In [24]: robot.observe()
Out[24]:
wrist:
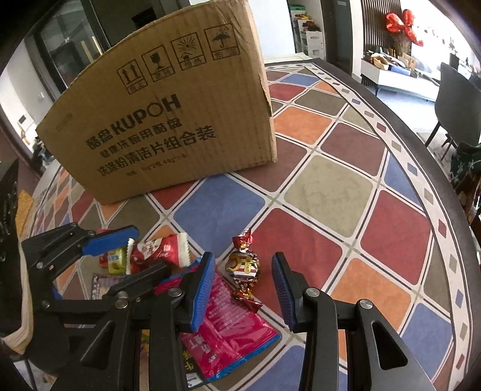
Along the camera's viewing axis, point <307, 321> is 6.4 centimeters out.
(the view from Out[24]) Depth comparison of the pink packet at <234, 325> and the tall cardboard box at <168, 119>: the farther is the tall cardboard box.
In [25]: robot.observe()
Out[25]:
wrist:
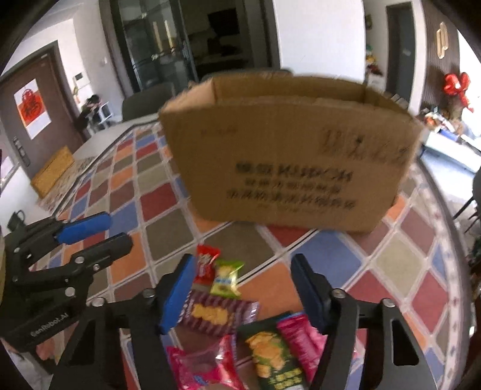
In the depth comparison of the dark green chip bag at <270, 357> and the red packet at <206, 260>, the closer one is the dark green chip bag.
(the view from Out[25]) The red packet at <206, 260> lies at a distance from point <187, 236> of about 5.8 centimeters.
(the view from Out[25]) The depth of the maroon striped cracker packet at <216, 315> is 15.7 centimeters.
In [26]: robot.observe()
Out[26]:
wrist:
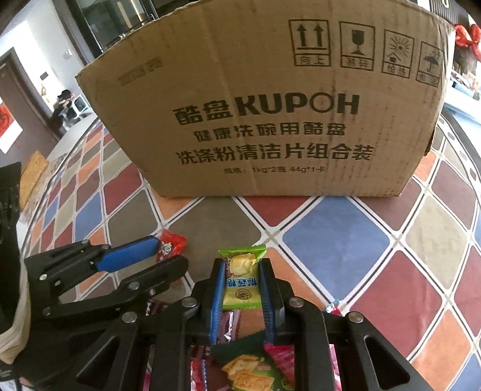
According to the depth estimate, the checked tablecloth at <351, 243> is 13.0 centimeters from the camera.
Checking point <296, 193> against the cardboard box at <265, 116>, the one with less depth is the cardboard box at <265, 116>.
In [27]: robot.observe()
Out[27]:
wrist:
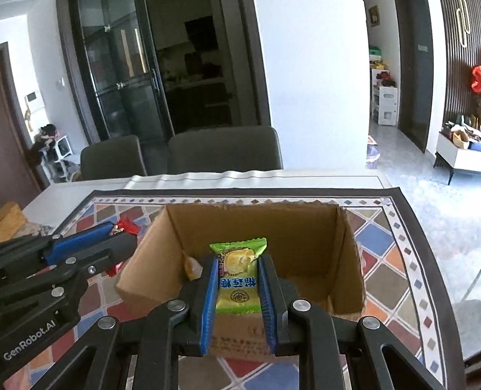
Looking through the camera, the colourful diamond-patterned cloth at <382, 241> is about 37.5 centimeters away.
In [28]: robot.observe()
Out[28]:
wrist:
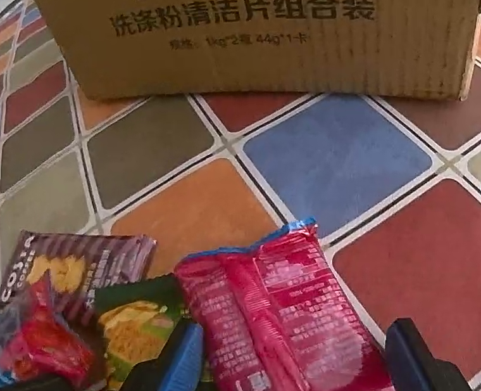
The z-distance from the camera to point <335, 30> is 15.8 centimeters.
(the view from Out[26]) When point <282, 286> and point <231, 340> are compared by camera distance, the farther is point <231, 340>.
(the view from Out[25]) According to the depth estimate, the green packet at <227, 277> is 17.6 centimeters from the camera.
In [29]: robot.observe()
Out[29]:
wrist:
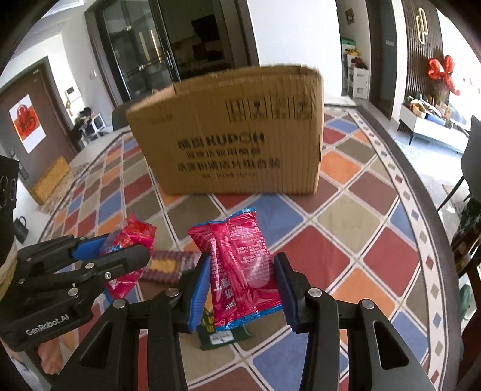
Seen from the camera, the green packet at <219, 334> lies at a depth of 13.1 centimeters.
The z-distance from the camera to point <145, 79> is 129.7 centimeters.
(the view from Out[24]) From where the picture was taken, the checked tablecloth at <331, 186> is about 15.2 centimeters away.
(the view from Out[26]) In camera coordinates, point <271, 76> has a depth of 8.1 centimeters.
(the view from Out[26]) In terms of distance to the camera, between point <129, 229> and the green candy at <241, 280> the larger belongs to point <129, 229>.
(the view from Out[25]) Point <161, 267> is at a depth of 20.7 centimeters.
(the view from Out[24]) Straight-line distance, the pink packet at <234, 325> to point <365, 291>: 9.3 centimeters.
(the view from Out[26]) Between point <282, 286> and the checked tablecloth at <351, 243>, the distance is 8.0 centimeters.
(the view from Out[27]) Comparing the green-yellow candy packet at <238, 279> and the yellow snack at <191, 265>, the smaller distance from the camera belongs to the green-yellow candy packet.
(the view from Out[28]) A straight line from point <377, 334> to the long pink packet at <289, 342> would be 3.2 centimeters long.
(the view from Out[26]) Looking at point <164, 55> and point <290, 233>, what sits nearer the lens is point <164, 55>.
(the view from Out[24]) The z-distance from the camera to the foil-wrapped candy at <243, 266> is 11.8 centimeters.
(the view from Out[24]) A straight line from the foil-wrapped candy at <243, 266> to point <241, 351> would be 5.7 centimeters long.
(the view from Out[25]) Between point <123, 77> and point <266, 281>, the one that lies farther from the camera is point <123, 77>.
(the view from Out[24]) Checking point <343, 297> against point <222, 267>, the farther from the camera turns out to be point <222, 267>.
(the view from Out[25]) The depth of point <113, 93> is 133.4 centimeters.
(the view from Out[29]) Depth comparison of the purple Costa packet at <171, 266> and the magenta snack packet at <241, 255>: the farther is the purple Costa packet.
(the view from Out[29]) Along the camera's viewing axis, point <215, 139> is 19.2 centimeters out.
